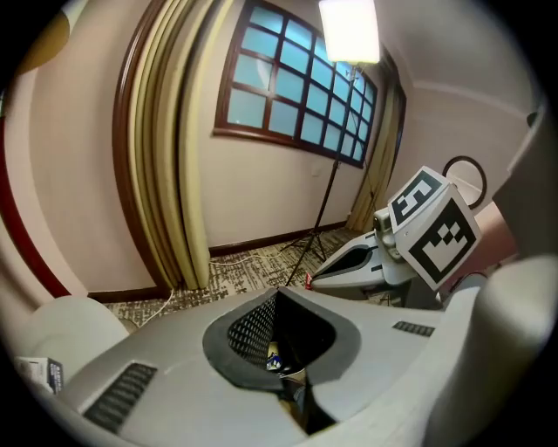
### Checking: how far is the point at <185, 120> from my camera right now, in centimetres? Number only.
34.8

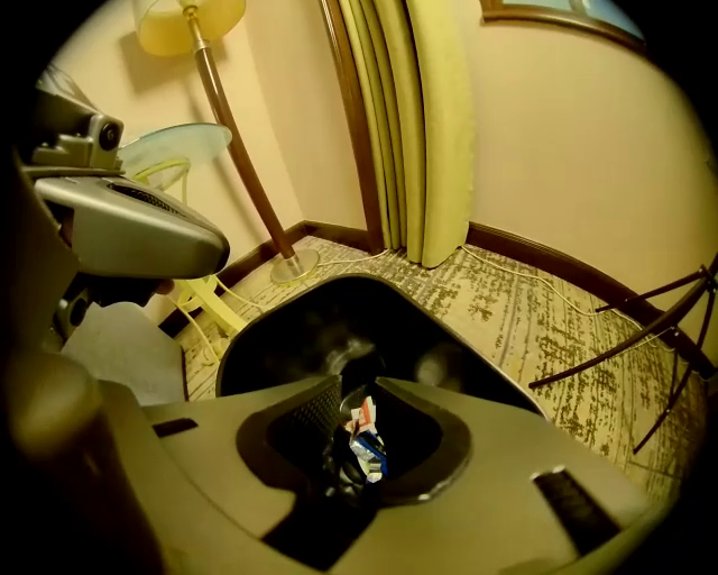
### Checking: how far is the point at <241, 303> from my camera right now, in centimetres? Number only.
70.8

